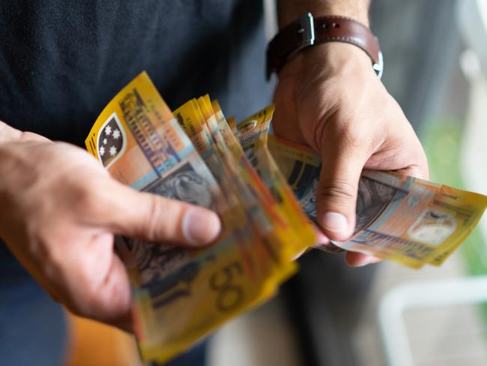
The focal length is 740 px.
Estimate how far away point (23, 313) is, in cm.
55.7
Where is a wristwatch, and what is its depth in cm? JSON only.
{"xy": [319, 35], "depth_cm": 46.7}
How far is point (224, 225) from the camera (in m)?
0.376
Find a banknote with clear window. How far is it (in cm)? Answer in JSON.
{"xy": [168, 268], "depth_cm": 38.5}
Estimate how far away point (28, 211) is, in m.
0.353
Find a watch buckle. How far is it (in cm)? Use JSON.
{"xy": [306, 30], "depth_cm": 46.7}
